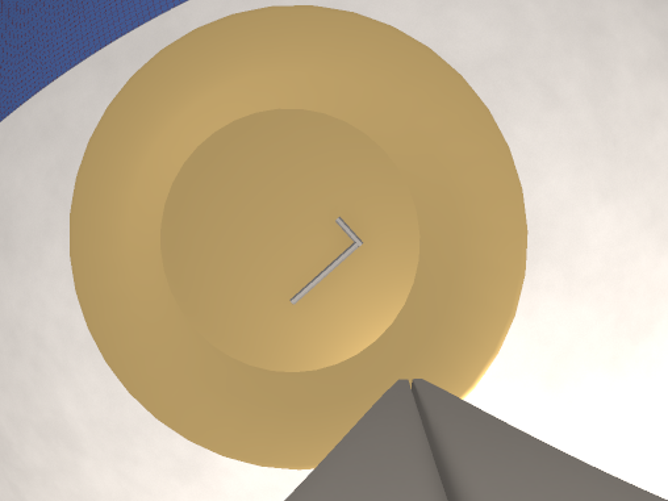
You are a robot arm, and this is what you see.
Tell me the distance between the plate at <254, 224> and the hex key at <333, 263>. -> roughly 1.8 inches
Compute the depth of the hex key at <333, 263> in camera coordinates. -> roughly 8.0 inches
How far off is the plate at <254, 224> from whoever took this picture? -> roughly 8.1 inches
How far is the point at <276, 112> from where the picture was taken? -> roughly 7.9 inches
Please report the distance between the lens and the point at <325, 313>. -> roughly 8.2 inches
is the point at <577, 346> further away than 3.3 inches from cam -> yep
